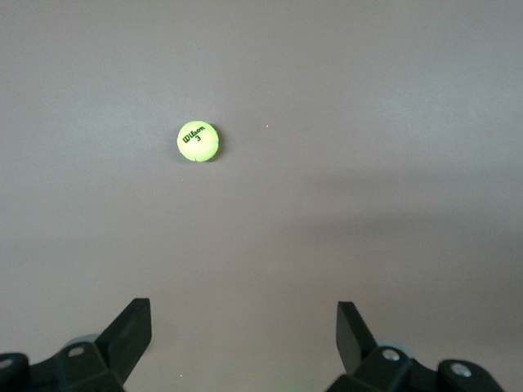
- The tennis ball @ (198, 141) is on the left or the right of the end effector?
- left
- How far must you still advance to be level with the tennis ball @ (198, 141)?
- 36.5 centimeters
